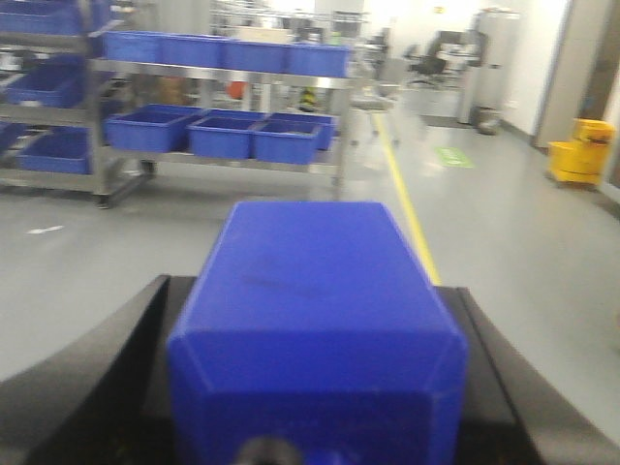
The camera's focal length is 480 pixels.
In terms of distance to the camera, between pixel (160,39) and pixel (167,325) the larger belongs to pixel (160,39).
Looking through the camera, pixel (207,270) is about 90 millimeters away.
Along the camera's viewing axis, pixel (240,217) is 115 millimeters out.
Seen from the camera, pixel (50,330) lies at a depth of 1681 millimeters.
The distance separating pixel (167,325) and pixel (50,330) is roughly 1832 millimeters.
